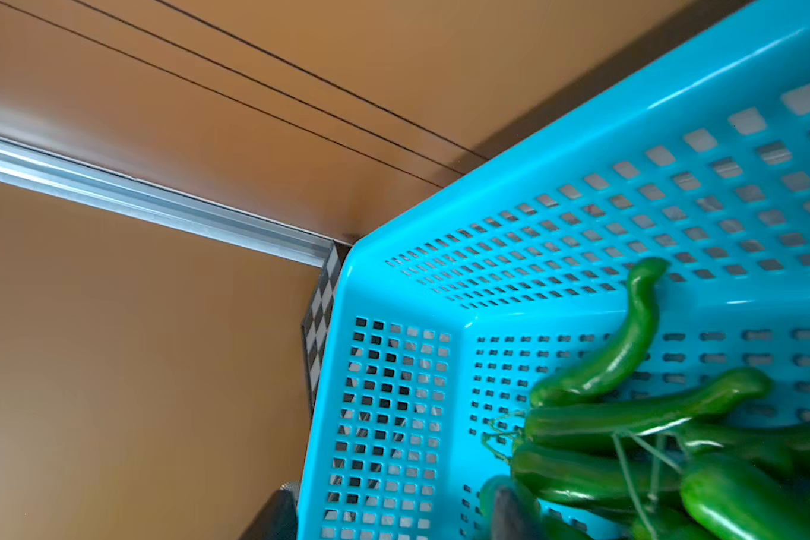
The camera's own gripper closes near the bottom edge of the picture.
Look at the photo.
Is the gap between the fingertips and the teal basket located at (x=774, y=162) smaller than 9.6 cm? nope
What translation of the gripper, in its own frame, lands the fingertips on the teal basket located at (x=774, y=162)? right: 10.8 cm; up: 6.5 cm; forward: 5.4 cm
